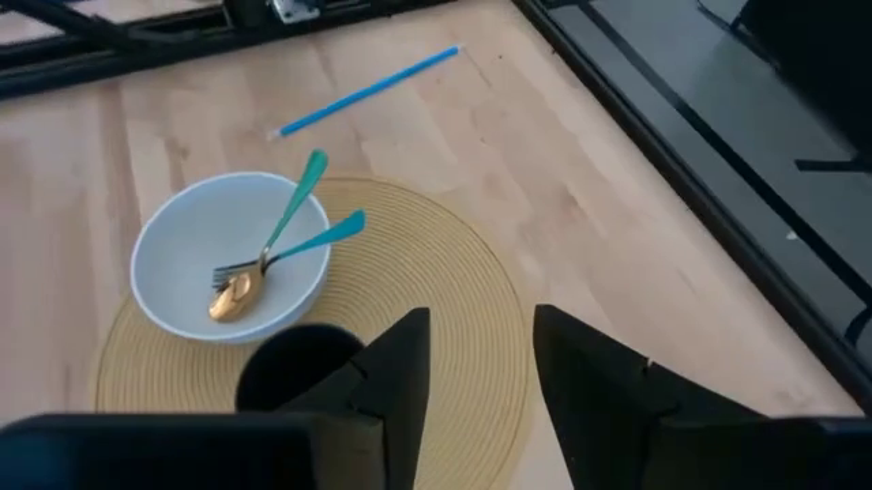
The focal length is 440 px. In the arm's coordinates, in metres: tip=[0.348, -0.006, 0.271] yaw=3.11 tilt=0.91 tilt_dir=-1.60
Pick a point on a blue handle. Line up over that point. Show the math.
Blue handle: pixel (346, 229)
Spot straight below the gripper: (451, 452)
Offset right in the image ≈ -0.081 m
Offset up in the image ≈ 0.144 m
Image right, in the arm's axes = (cos(yaw), sin(yaw)) = (cos(3.11), sin(3.11)) = (-1.000, 0.032)
Image up, in the arm's axes = (-sin(yaw), cos(yaw)) = (-0.032, -1.000)
Move = offset right * image right + offset up * image up = -0.081 * (-1.000, 0.032) + 0.144 * (-0.032, -1.000) = (0.076, -0.147) m
Target = tip + move = (0.348, -0.006) + (0.076, -0.147) = (0.424, -0.153) m
Length of the move = sqrt(0.076^2 + (-0.147)^2) = 0.165 m
Lined up before the move (within 0.02 m)? 0.165 >= 0.02, so no
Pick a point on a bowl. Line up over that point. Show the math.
Bowl: pixel (207, 230)
Spot straight below the gripper: (451, 452)
Offset right in the image ≈ -0.213 m
Offset up in the image ≈ 0.169 m
Image right, in the arm's axes = (cos(yaw), sin(yaw)) = (cos(3.11), sin(3.11)) = (-1.000, 0.032)
Image up, in the arm's axes = (-sin(yaw), cos(yaw)) = (-0.032, -1.000)
Move = offset right * image right + offset up * image up = -0.213 * (-1.000, 0.032) + 0.169 * (-0.032, -1.000) = (0.208, -0.176) m
Target = tip + move = (0.348, -0.006) + (0.208, -0.176) = (0.556, -0.182) m
Length of the move = sqrt(0.208^2 + (-0.176)^2) = 0.272 m
Lined up before the move (within 0.02 m)? 0.272 >= 0.02, so no
